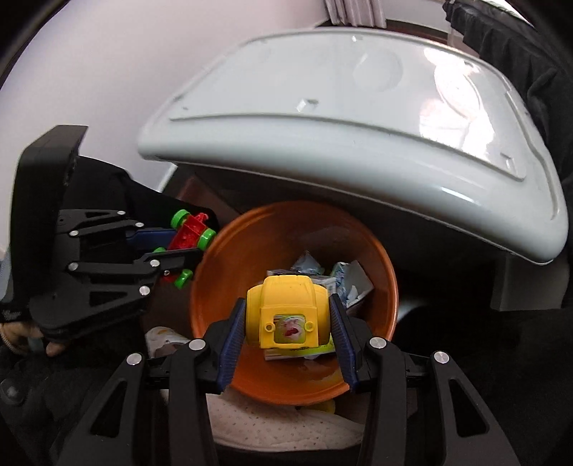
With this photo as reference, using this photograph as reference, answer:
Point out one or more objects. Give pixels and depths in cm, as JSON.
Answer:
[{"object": "bin", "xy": [383, 287], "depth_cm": 23.4}, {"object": "yellow shell", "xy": [288, 308], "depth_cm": 10.4}, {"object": "chassis", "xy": [190, 233], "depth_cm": 19.0}]

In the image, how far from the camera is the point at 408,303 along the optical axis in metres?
0.40

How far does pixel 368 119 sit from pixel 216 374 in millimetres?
236

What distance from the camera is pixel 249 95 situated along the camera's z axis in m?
0.25

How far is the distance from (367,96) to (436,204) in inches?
5.94

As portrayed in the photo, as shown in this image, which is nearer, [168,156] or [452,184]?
[452,184]

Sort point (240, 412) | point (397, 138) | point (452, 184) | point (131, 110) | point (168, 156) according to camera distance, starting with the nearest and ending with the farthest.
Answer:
point (452, 184) → point (397, 138) → point (240, 412) → point (168, 156) → point (131, 110)

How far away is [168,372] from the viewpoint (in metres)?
0.06

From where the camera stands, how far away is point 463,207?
0.13 m

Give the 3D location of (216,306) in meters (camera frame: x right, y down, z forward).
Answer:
(-0.095, 0.080, 0.285)

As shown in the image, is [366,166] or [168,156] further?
[168,156]

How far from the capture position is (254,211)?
0.939 feet

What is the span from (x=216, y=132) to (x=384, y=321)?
0.962 ft

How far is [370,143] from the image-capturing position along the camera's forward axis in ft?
0.56

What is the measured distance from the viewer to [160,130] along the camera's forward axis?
278mm

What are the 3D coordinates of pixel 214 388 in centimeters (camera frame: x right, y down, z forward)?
(-2.4, 4.9, 6.2)

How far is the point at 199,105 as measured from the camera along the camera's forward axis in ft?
0.90

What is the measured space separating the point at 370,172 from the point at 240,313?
144 mm
